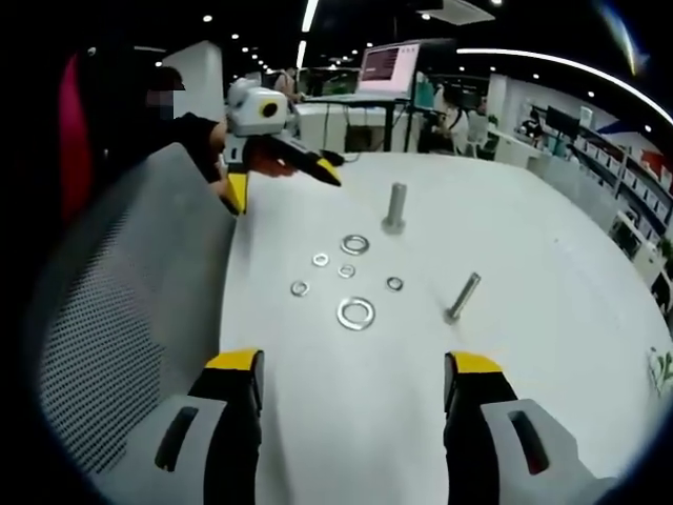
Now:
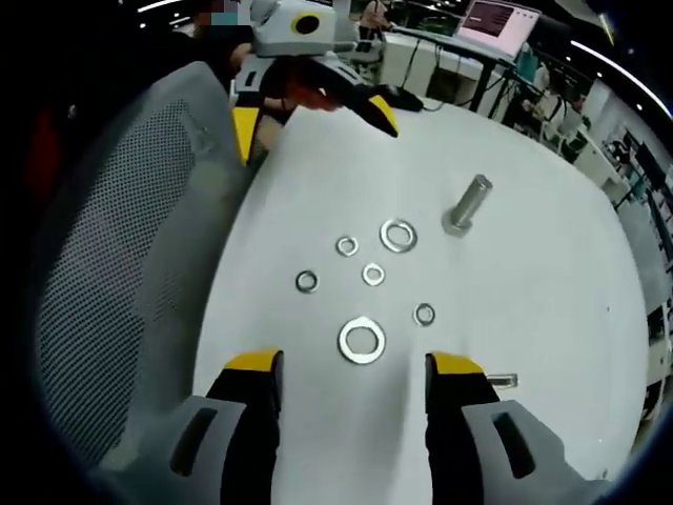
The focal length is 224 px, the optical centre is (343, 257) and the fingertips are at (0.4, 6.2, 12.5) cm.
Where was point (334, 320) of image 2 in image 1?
[329, 306]
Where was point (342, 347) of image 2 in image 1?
[342, 321]
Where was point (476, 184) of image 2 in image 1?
[396, 190]
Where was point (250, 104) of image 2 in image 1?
[239, 172]
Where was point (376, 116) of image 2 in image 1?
[324, 173]
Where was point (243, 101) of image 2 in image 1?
[233, 170]
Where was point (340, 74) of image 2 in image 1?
[293, 146]
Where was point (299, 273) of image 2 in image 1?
[291, 284]
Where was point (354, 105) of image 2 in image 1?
[307, 168]
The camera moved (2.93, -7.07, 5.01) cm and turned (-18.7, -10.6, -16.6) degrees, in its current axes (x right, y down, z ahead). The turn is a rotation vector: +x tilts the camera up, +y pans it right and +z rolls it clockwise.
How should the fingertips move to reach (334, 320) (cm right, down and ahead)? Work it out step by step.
Match in image 1: (329, 306)
Lens distortion: small
Without the rotation = (329, 306) rotated by (18.7, 10.6, 16.6) degrees = (368, 233)
Shift in y = 233 − 320 = -87 px
Pixels from centre = 233 − 257 = -24 px
Depth = (focal length × move down − pixels from centre × move ahead) ÷ shift = (224 × (-7.07) − (-24) × 5.01) ÷ (-87) = (-1583.68 − (-120.24)) ÷ (-87) = -1463.44 ÷ (-87) = 16.8 cm
Right of the camera = (x − centre x) × depth ÷ focal length = (334 − 343) × 16.8 ÷ 224 = -0.7 cm
Down from the camera = (y − centre y) × depth ÷ focal length = (320 − 257) × 16.8 ÷ 224 = 4.7 cm
Offset = (right, down, depth) − fingertips = (-0.7, 4.7, 16.8) − (0.4, 6.2, 12.5) = (-1.1, -1.5, 4.3) cm
Between the fingers? no
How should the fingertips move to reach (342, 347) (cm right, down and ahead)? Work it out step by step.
Match in image 1: (342, 321)
Lens distortion: small
Without the rotation = (342, 321) rotated by (18.7, 10.6, 16.6) degrees = (375, 250)
Shift in y = 250 − 347 = -97 px
Pixels from centre = 250 − 257 = -7 px
Depth = (focal length × move down − pixels from centre × move ahead) ÷ shift = (224 × (-7.07) − (-7) × 5.01) ÷ (-97) = (-1583.68 − (-35.07)) ÷ (-97) = -1548.61 ÷ (-97) = 16.0 cm
Right of the camera ≈ 0.0 cm
Down from the camera ≈ 6.8 cm
Offset = (right, down, depth) − fingertips = (0.0, 6.8, 16.0) − (0.4, 6.2, 12.5) = (-0.4, 0.6, 3.5) cm
Between the fingers? no
